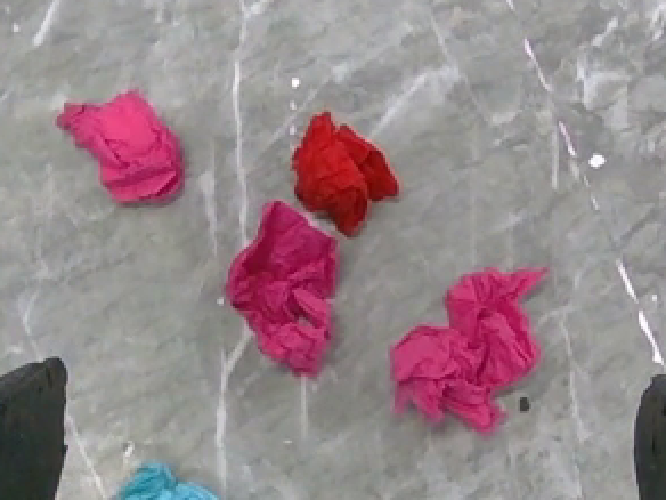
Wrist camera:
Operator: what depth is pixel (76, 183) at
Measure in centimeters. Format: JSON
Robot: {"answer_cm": 38.0}
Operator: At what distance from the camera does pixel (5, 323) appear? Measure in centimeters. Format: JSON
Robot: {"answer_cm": 36.1}
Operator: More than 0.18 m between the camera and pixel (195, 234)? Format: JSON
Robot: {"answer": true}
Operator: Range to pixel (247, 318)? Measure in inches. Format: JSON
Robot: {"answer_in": 14.3}
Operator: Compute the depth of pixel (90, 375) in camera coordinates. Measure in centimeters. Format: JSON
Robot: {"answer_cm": 35.8}
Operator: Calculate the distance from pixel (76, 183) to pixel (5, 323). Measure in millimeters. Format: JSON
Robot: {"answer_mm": 59}
